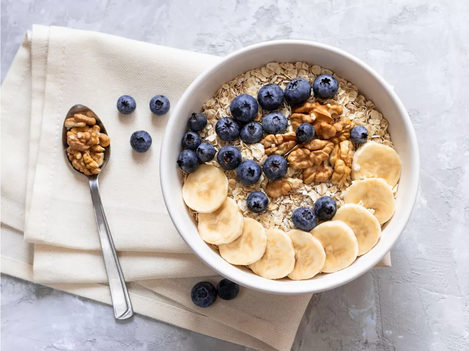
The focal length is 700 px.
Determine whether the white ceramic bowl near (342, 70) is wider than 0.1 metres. Yes
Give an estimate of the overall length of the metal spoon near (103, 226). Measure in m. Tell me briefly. I'd say 0.151 metres.
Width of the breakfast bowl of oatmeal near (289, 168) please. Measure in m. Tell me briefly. Approximately 0.156 metres.
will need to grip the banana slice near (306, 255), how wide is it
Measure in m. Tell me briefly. About 0.028 metres.
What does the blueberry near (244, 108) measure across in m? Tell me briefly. 0.017 metres
